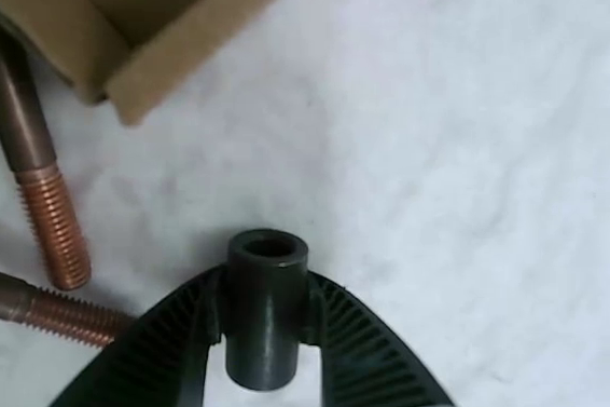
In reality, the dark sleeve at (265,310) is eighteen millimetres wide.
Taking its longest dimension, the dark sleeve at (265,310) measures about thirty-nine millimetres.
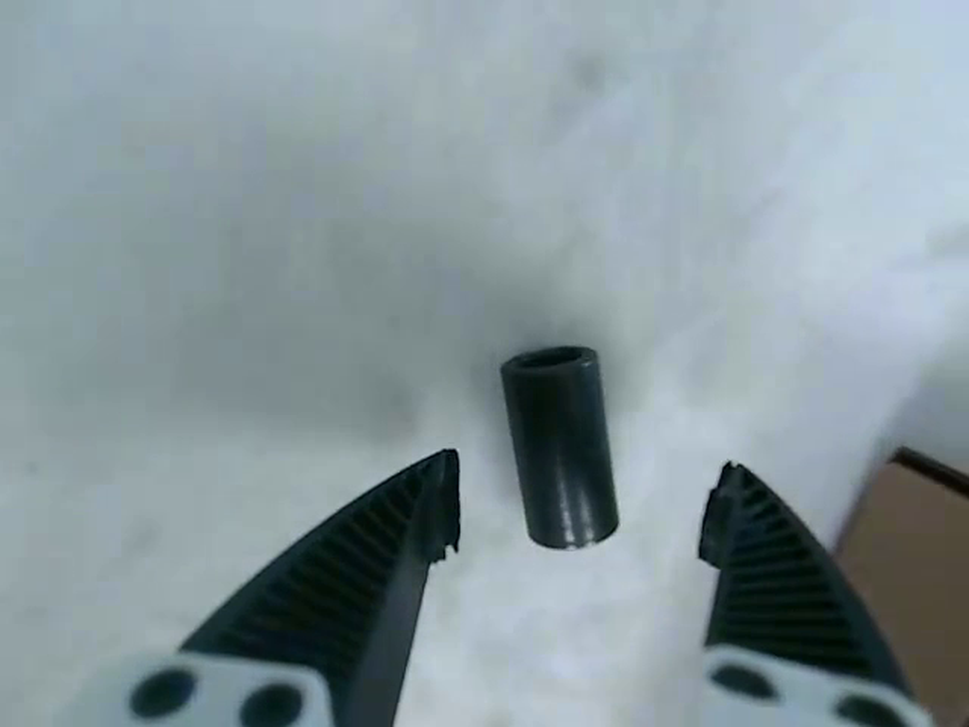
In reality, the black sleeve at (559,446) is eighteen millimetres wide.
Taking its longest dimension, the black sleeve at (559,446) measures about thirty-eight millimetres.
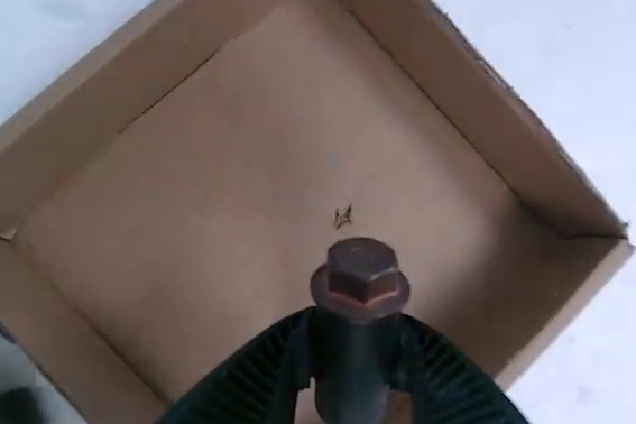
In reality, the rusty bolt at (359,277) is nineteen millimetres wide.
